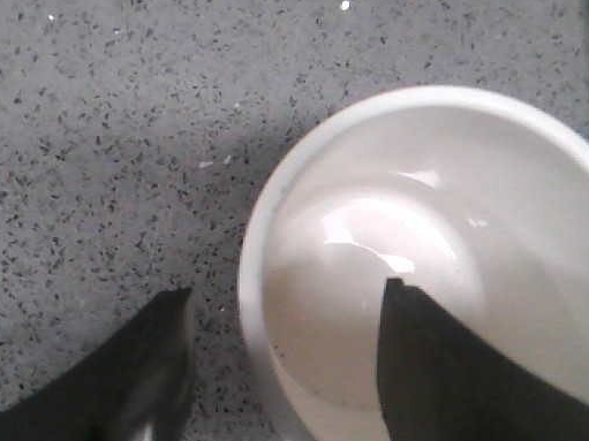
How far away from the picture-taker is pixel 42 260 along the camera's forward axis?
0.638ft

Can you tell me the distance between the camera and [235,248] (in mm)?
203

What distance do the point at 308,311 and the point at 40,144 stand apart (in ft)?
0.369

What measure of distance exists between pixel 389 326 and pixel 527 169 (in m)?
0.061

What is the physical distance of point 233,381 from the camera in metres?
0.195

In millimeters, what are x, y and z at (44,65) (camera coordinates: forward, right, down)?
(206, -92, -57)

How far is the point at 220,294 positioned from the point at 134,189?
49mm

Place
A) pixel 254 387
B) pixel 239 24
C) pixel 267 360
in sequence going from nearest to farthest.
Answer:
pixel 267 360
pixel 254 387
pixel 239 24

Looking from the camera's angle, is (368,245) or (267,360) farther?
(368,245)

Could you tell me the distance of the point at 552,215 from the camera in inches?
5.79

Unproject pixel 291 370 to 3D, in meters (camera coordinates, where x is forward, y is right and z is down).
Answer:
(0.198, -0.001, 0.051)

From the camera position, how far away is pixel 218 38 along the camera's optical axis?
216 millimetres

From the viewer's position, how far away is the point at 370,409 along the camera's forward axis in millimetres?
197

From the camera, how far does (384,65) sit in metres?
0.221

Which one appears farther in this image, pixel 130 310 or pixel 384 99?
pixel 130 310

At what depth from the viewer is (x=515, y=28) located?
23.0 cm

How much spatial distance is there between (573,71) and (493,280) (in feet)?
0.345

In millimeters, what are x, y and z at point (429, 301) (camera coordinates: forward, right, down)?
(109, 26, 15)

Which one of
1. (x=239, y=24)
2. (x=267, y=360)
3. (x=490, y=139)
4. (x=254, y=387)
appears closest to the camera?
(x=267, y=360)

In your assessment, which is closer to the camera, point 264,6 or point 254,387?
point 254,387

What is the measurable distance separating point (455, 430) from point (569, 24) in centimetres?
20.8

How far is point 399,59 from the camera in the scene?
0.731ft
